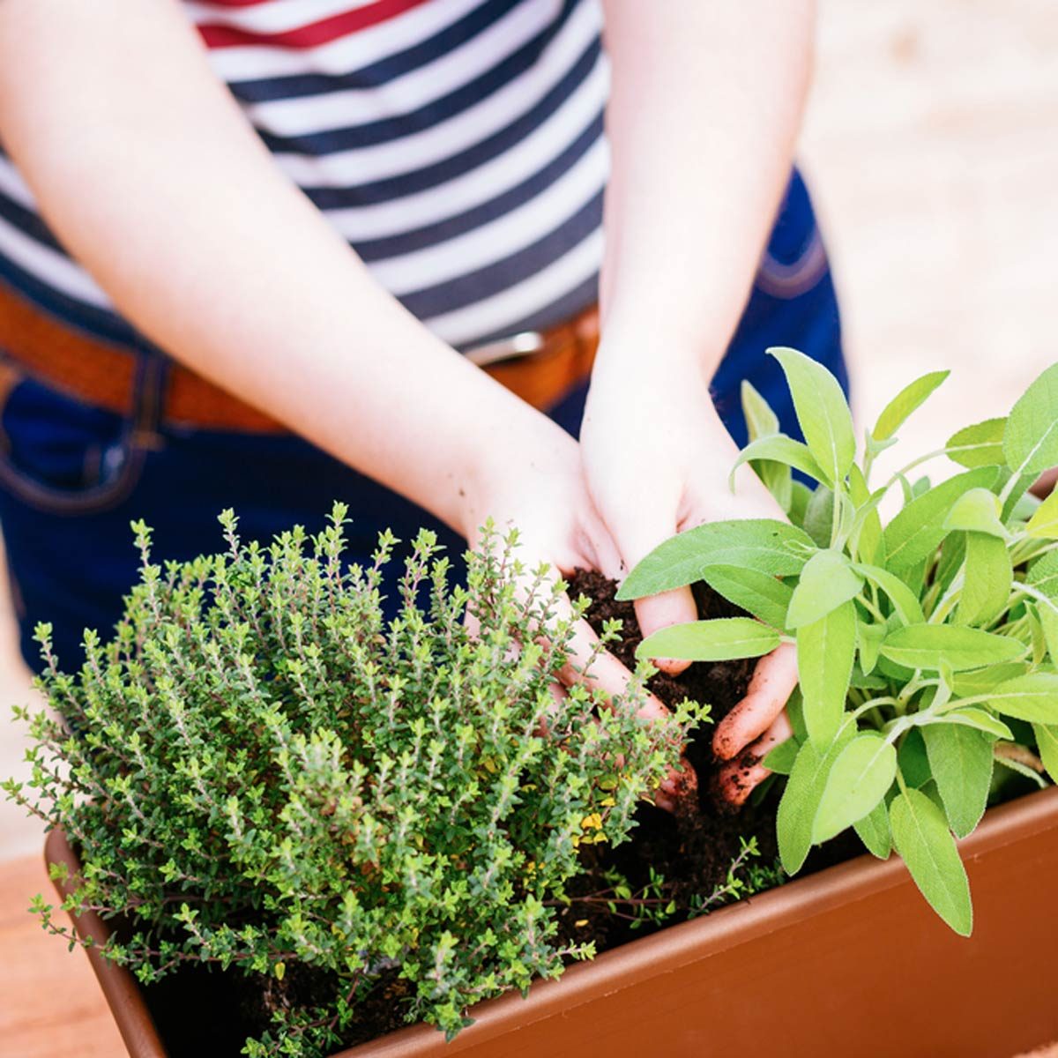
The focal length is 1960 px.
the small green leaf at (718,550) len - 6.6 centimetres
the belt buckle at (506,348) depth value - 100.2 centimetres
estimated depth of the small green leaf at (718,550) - 69.3 centimetres
